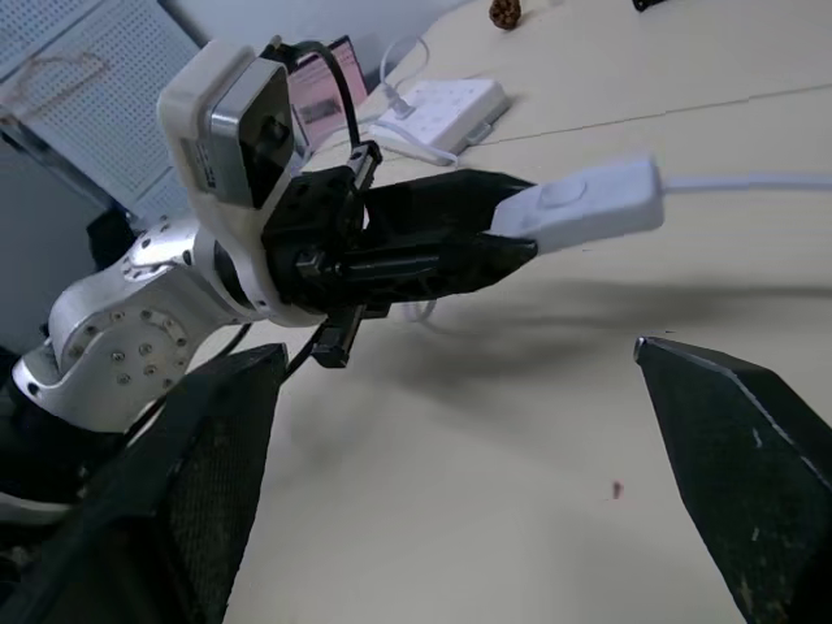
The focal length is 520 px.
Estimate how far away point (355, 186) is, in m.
0.208
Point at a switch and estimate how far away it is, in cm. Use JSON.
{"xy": [584, 206], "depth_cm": 16.4}
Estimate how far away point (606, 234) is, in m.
0.165
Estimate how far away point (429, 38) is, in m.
0.728
